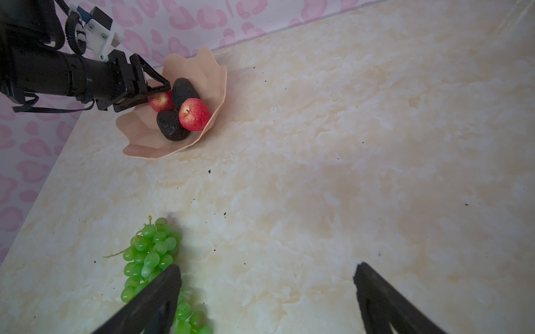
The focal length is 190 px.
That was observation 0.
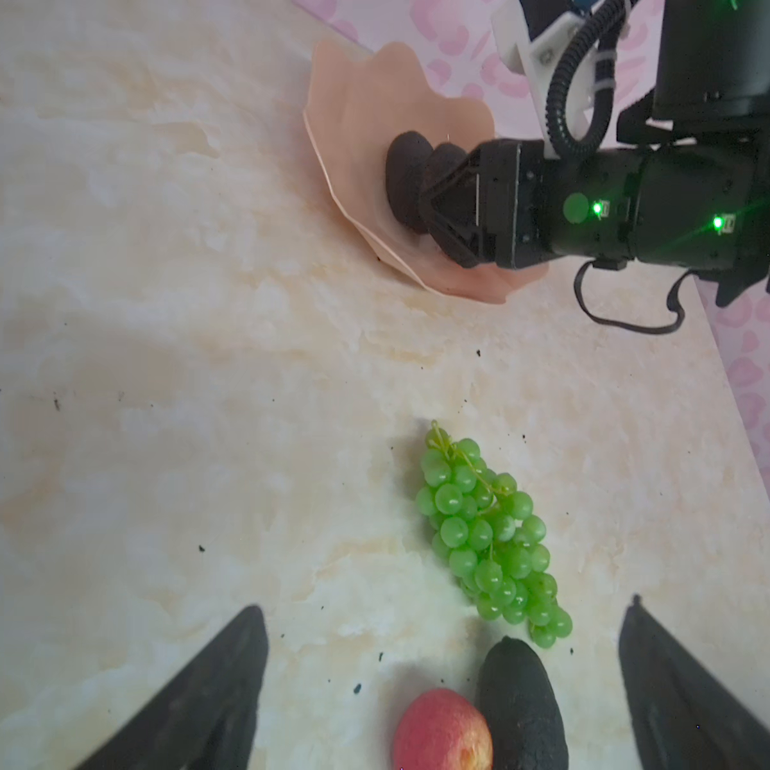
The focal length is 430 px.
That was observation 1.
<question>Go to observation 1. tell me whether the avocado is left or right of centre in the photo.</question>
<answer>right</answer>
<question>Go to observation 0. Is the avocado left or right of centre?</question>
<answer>left</answer>
